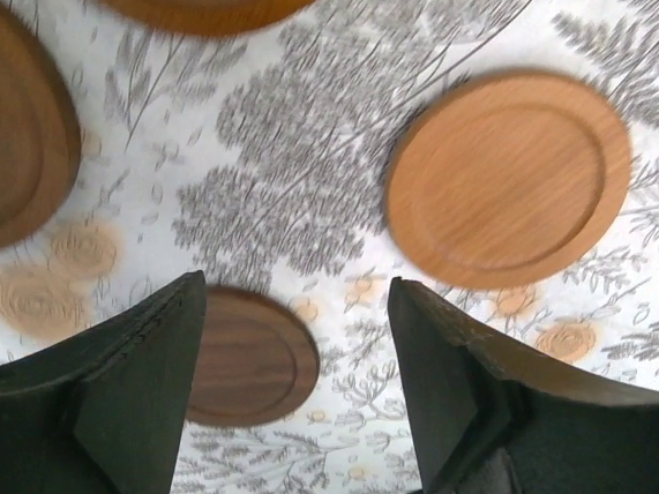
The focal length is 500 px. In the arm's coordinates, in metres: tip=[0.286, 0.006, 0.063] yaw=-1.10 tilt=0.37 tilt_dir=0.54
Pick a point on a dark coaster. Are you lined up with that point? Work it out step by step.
Dark coaster: pixel (252, 356)
Going straight down, the gripper lands at: (303, 210)
Gap right in the picture ≈ -0.023 m
Gap up in the picture ≈ -0.075 m
Picture right, in the arm's axes = (cos(yaw), sin(yaw)) = (cos(-1.10), sin(-1.10)) = (0.454, -0.891)
Picture up, in the arm's axes = (-sin(yaw), cos(yaw)) = (0.891, 0.454)
Move = gap right * picture right + gap up * picture up = -0.023 * (0.454, -0.891) + (-0.075) * (0.891, 0.454) = (-0.077, -0.014) m
Goal = tip + move = (0.286, 0.006) + (-0.077, -0.014) = (0.209, -0.008) m
Distance to move = sqrt((-0.077)^2 + (-0.014)^2) = 0.078 m
Lined up (within 0.02 m)? 0.078 >= 0.02, so no
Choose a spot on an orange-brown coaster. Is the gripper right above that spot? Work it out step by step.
Orange-brown coaster: pixel (508, 178)
Going straight down, the gripper lands at: (303, 210)
Gap right in the picture ≈ 0.075 m
Gap up in the picture ≈ 0.018 m
Picture right, in the arm's axes = (cos(yaw), sin(yaw)) = (cos(-1.10), sin(-1.10)) = (0.454, -0.891)
Picture up, in the arm's axes = (-sin(yaw), cos(yaw)) = (0.891, 0.454)
Move = gap right * picture right + gap up * picture up = 0.075 * (0.454, -0.891) + 0.018 * (0.891, 0.454) = (0.050, -0.059) m
Goal = tip + move = (0.286, 0.006) + (0.050, -0.059) = (0.336, -0.053) m
Distance to move = sqrt(0.050^2 + (-0.059)^2) = 0.077 m
Lined up (within 0.02 m)? 0.077 >= 0.02, so no
